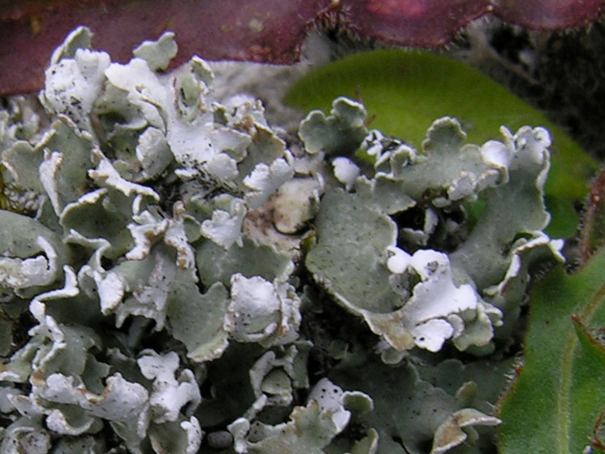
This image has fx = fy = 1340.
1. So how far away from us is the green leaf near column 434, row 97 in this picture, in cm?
Estimated at 10.9 cm.
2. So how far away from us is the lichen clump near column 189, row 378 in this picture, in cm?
Estimated at 9.2 cm.
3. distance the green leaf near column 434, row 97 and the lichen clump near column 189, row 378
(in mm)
Around 35 mm, point to point.
